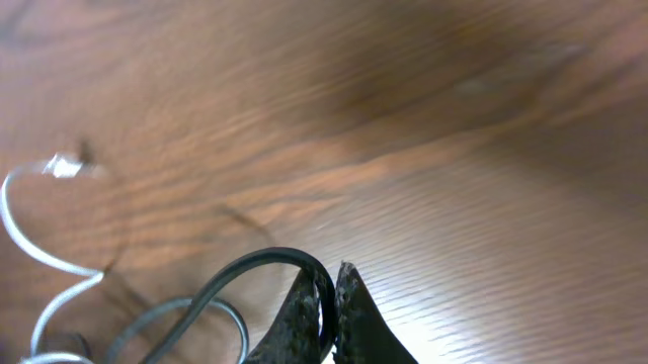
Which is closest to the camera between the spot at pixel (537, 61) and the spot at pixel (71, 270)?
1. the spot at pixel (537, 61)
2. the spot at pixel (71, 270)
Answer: 1
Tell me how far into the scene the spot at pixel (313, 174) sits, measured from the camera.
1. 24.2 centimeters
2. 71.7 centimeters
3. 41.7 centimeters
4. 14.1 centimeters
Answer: 1
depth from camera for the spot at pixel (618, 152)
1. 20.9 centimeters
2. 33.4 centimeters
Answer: 1
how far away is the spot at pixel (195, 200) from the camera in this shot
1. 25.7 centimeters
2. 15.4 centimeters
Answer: 1
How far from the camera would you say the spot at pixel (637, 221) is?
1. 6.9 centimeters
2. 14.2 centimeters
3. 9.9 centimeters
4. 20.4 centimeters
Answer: 4
